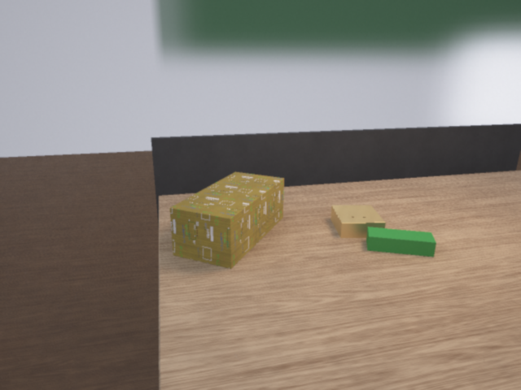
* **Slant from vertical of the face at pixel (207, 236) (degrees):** 0°
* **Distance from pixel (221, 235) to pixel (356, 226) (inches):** 11 inches
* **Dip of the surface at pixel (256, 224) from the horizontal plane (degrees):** 90°
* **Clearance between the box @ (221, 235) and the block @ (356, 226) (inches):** 4 inches
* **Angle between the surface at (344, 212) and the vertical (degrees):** 90°
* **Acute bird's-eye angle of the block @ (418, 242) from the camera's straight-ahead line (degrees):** 78°
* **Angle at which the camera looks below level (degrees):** 19°
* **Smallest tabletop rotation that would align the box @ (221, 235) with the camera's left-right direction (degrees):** 66°
